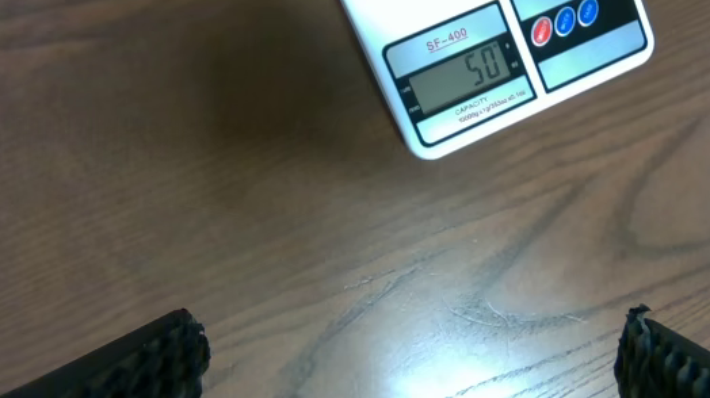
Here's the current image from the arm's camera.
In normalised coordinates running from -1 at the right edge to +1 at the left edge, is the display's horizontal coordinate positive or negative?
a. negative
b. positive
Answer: a
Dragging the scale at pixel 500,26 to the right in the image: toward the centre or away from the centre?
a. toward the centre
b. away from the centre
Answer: b
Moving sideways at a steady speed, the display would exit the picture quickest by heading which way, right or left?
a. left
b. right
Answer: b
